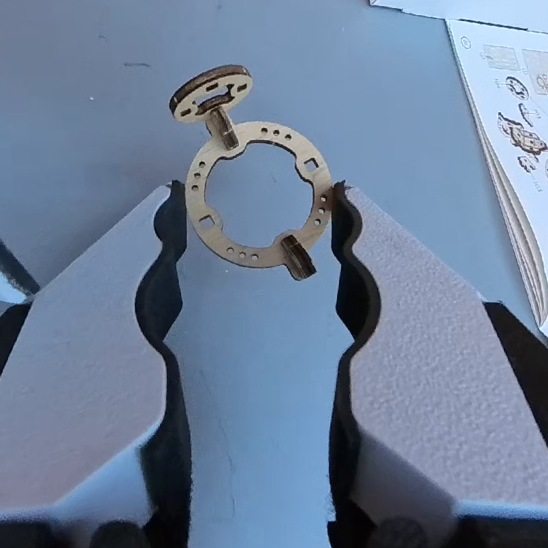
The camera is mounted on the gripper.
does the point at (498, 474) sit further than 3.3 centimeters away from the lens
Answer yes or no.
yes
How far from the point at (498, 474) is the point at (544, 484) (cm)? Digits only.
0.5
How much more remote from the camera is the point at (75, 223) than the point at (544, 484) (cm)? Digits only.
9.3
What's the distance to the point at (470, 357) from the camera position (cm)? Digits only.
8.4
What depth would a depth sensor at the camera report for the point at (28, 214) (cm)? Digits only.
15.5
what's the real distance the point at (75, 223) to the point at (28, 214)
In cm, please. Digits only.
1.3
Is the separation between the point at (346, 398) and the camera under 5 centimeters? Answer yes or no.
no
